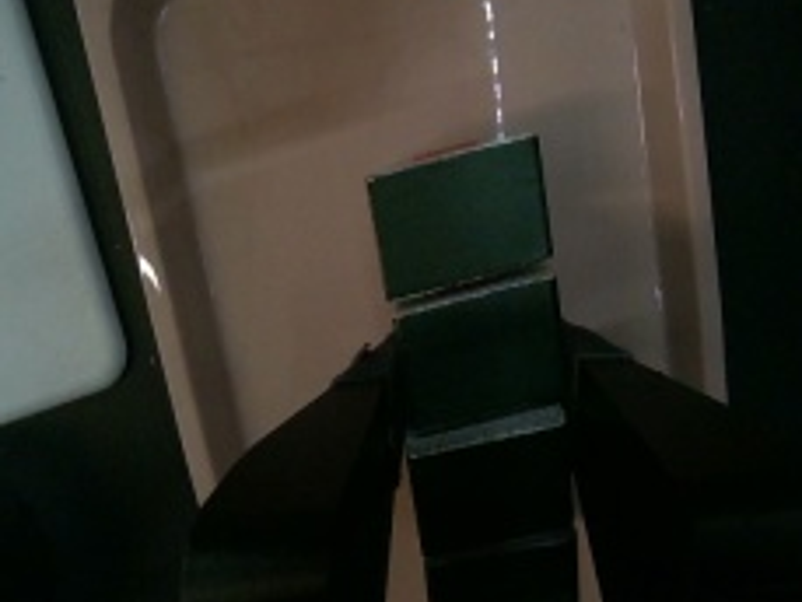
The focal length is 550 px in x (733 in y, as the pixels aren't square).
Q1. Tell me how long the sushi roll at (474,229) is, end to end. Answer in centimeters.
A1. 3.5 cm

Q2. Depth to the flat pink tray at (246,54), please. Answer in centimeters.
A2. 14.7 cm

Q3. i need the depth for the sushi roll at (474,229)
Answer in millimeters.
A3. 112 mm

